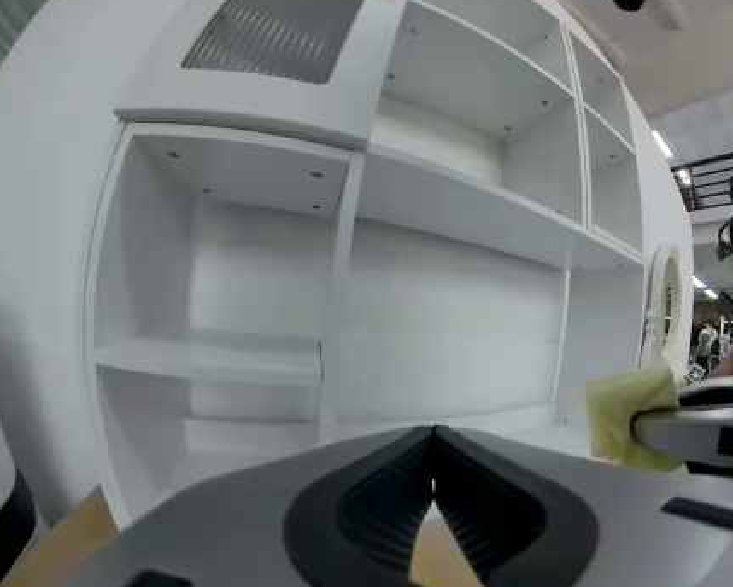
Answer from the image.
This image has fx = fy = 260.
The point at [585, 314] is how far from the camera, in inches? 22.3 in
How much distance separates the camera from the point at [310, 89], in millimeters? 242 mm
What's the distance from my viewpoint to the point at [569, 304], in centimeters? 62.4 cm
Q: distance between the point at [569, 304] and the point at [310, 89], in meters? 0.818 m
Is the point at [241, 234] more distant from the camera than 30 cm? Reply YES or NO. YES
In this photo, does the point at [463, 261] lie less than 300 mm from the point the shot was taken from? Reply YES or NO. NO
